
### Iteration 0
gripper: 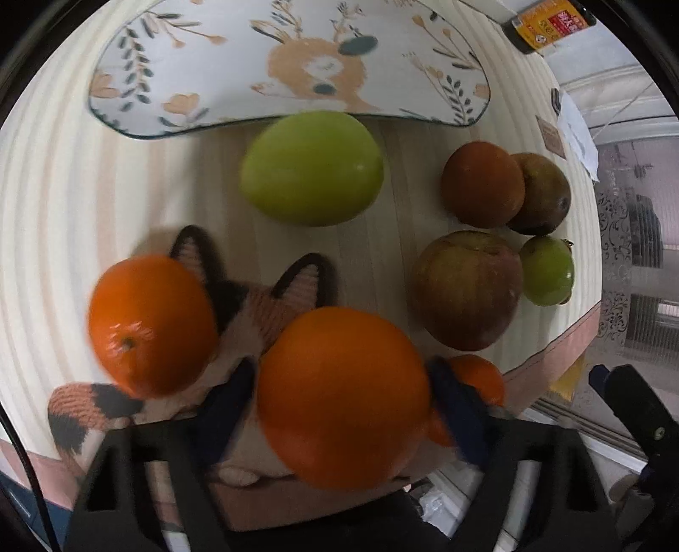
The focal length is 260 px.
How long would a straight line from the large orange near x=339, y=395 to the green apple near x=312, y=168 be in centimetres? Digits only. 8.4
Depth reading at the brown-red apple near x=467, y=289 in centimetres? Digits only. 11.2
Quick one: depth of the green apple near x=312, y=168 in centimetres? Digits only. 9.5
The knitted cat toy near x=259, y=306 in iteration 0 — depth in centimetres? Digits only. 13.7
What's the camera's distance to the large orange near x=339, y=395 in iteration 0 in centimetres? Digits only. 7.8

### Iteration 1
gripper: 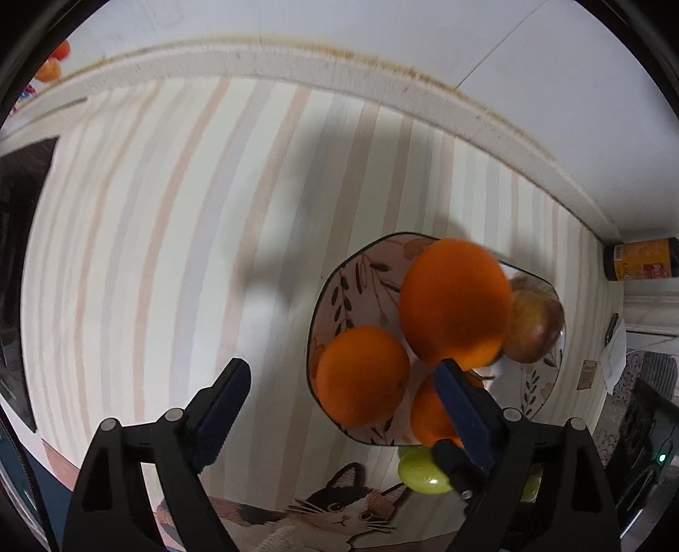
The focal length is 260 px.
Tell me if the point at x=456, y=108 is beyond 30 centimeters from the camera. No
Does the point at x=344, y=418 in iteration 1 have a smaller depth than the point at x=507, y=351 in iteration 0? Yes
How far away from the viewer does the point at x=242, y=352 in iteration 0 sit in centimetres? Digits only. 13.6

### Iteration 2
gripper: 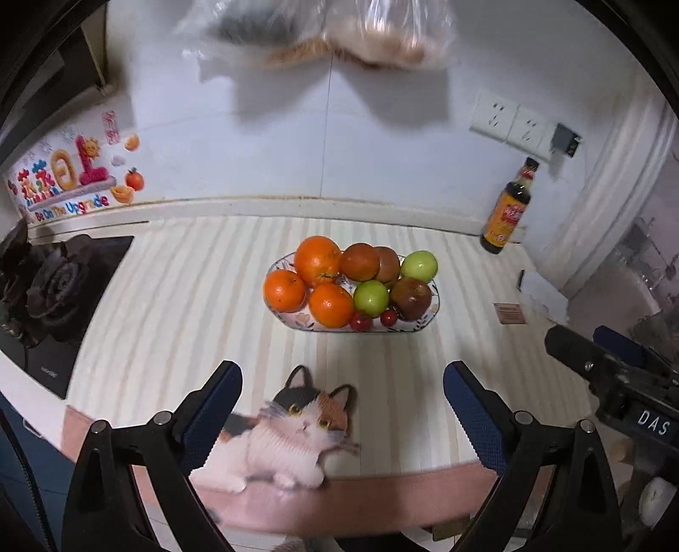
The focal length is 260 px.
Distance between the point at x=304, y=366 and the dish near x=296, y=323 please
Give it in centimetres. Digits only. 6.1
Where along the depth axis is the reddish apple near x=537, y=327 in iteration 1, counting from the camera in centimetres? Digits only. 15.4
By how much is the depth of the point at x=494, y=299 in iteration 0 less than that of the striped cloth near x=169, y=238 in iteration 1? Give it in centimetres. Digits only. 5.7
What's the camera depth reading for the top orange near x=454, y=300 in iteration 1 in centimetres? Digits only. 12.3
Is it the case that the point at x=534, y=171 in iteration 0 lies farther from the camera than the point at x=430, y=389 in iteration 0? Yes
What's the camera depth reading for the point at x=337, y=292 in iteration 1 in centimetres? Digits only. 16.6
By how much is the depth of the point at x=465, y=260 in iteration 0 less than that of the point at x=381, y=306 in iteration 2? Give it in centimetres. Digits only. 24.1
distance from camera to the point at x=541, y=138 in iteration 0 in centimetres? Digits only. 20.6
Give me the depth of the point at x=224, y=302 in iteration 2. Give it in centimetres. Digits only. 38.7
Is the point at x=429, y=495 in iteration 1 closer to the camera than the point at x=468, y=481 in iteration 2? Yes
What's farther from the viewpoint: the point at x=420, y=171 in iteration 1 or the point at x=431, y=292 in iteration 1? point at x=420, y=171 in iteration 1
